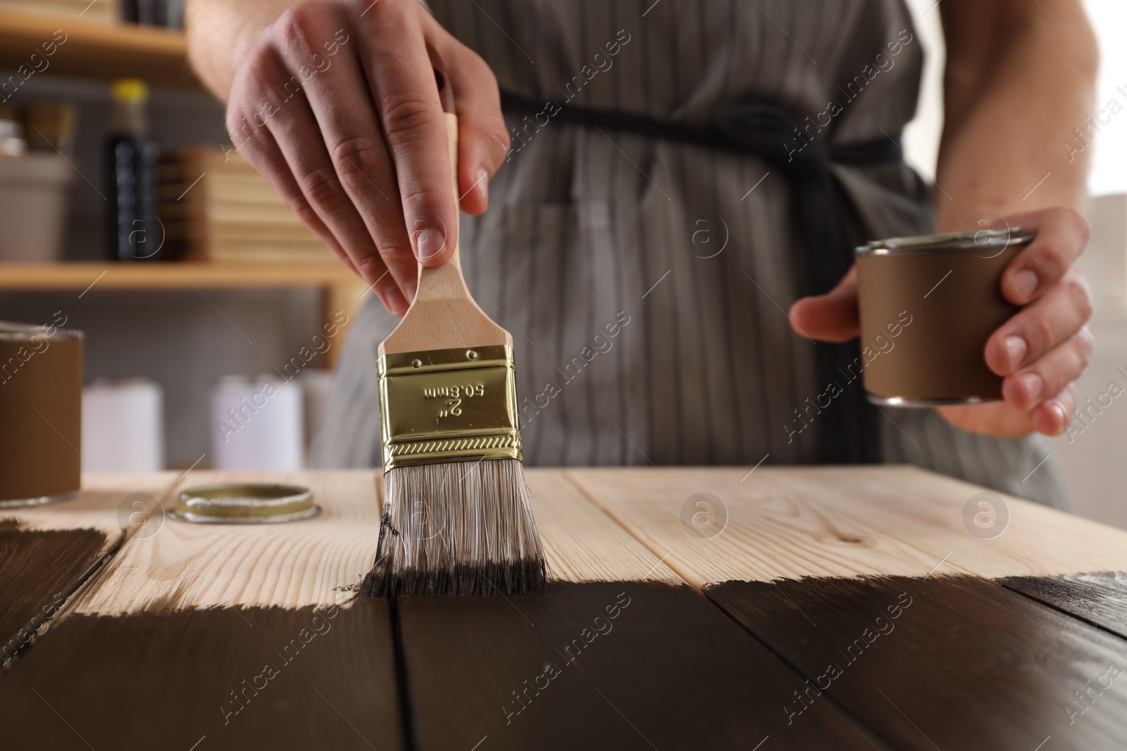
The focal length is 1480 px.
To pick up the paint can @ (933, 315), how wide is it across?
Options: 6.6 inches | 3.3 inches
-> 3.3 inches
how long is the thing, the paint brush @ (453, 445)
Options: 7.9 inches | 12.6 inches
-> 7.9 inches
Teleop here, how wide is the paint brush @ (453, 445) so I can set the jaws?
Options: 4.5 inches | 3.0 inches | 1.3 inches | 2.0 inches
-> 2.0 inches
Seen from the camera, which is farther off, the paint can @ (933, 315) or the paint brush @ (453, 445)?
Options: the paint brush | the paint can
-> the paint can
